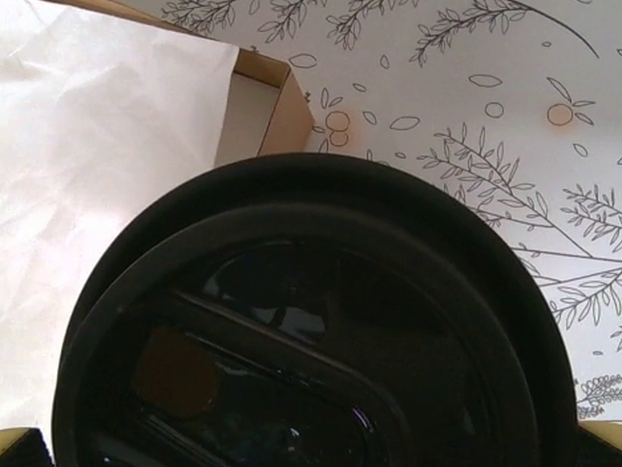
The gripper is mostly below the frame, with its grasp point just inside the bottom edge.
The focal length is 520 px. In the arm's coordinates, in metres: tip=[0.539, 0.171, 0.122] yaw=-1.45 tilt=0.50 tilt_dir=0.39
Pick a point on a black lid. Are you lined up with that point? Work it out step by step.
Black lid: at (309, 385)
Going straight down, the gripper lands at: (305, 449)
Gap right in the picture ≈ 0.003 m
Gap up in the picture ≈ 0.016 m
Picture right, in the arm's axes = (cos(yaw), sin(yaw)) = (cos(-1.45), sin(-1.45)) = (0.121, -0.993)
Picture up, in the arm's axes = (-sin(yaw), cos(yaw)) = (0.993, 0.121)
Move = gap right · picture right + gap up · picture up = 0.003 · (0.121, -0.993) + 0.016 · (0.993, 0.121) = (0.016, -0.001) m
Goal = tip + move = (0.539, 0.171) + (0.016, -0.001) = (0.555, 0.170) m
Distance to move = √(0.016² + (-0.001)²) = 0.016 m
Lined up (within 0.02 m)? 0.016 < 0.02, so yes
